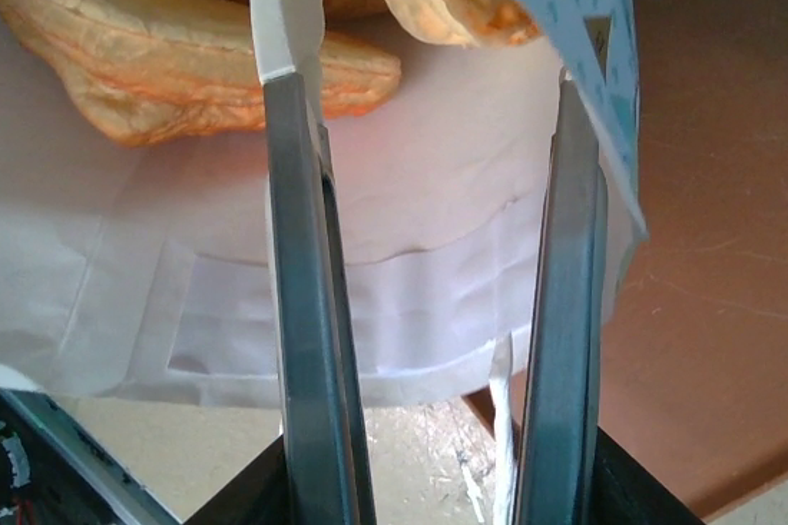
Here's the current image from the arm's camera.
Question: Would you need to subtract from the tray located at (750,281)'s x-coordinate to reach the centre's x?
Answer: yes

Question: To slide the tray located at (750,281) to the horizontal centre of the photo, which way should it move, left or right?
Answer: left

